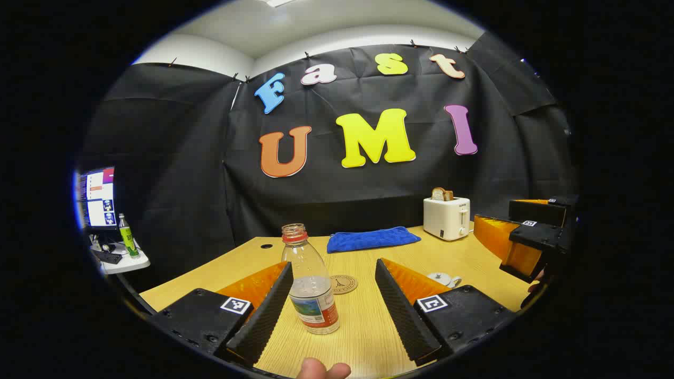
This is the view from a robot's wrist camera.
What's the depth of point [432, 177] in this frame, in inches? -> 27.3 inches
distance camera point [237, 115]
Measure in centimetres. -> 86.3 centimetres
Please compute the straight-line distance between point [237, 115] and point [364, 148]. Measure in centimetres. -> 84.4 centimetres
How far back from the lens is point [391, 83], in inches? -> 28.9 inches
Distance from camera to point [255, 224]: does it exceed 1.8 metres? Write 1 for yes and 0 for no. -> 0
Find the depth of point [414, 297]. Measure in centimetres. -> 7.6 centimetres
